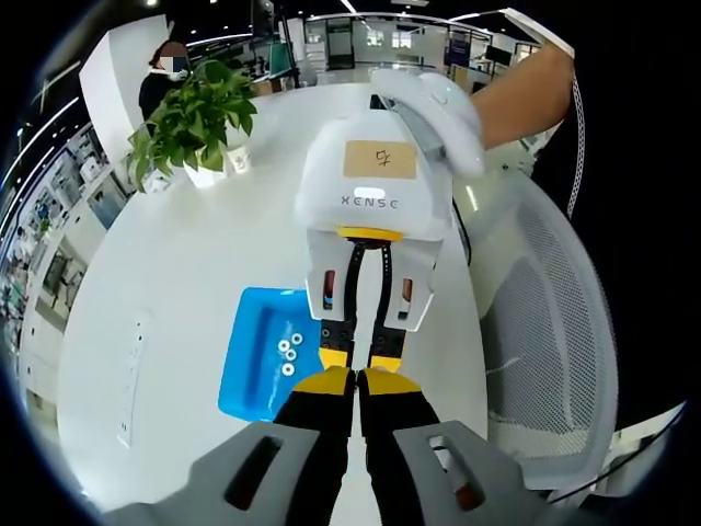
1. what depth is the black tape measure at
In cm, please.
no black tape measure in this image
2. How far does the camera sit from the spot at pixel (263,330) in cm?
30.0
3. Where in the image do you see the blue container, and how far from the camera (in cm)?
(245,382), 25.0 centimeters
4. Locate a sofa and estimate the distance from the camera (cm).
not found
